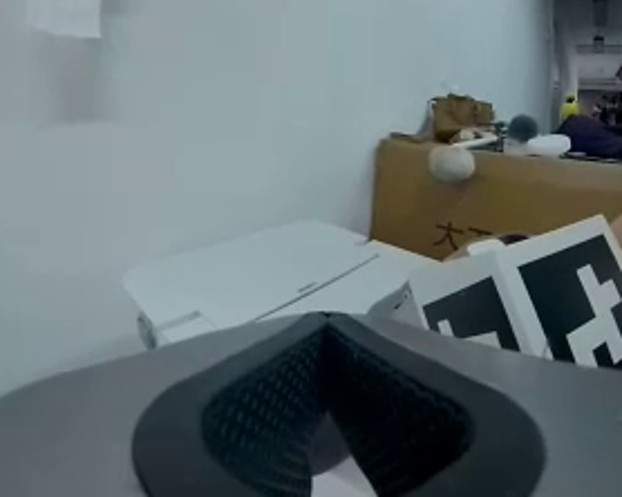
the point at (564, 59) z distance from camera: 294.7 centimetres.
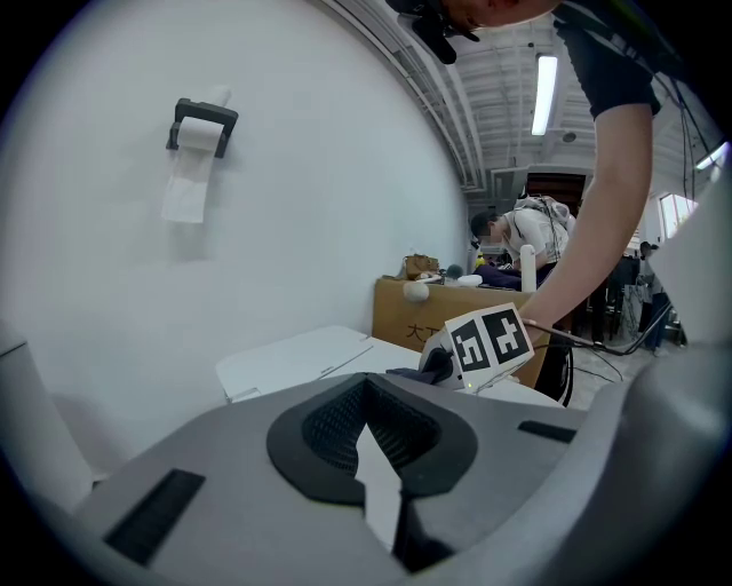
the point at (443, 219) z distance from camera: 184.5 centimetres.
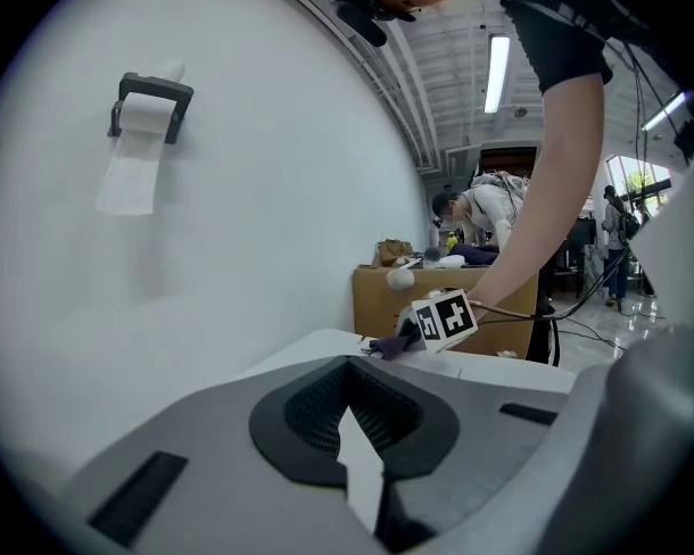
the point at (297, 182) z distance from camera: 55.4 centimetres.
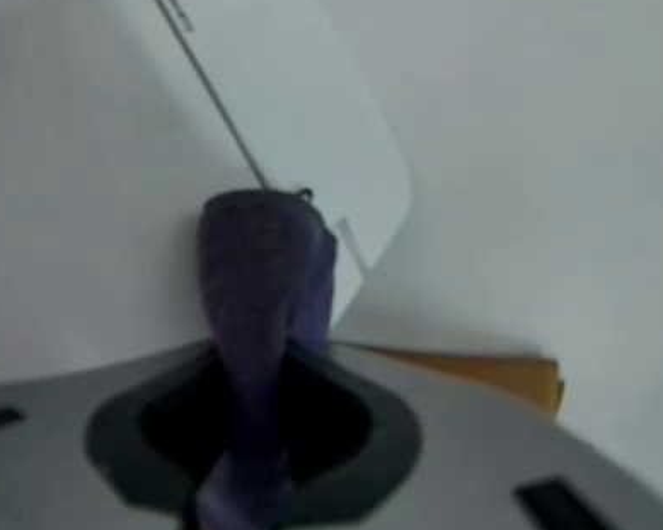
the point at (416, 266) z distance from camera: 47.0 centimetres.
